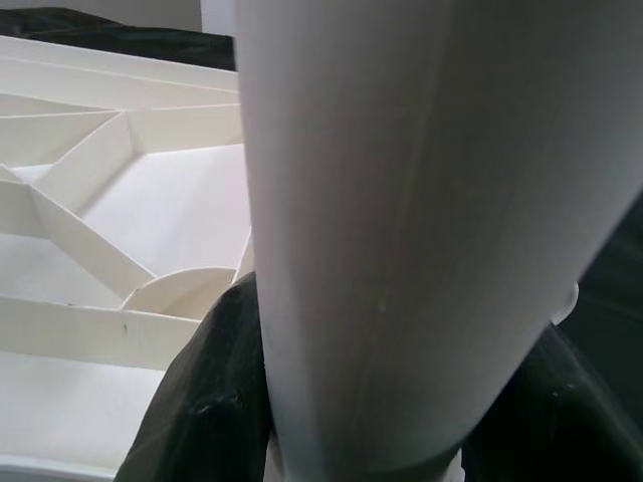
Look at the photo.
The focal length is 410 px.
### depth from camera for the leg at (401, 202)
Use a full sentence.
The estimated depth of the leg at (401, 202) from the camera is 0.050 metres.

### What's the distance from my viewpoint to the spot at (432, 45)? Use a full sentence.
In camera coordinates, the spot at (432, 45) has a depth of 0.041 metres.

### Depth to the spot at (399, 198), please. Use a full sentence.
The picture puts the spot at (399, 198) at a depth of 0.050 metres.

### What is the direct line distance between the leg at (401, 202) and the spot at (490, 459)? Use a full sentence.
The straight-line distance between the leg at (401, 202) and the spot at (490, 459) is 0.042 metres.

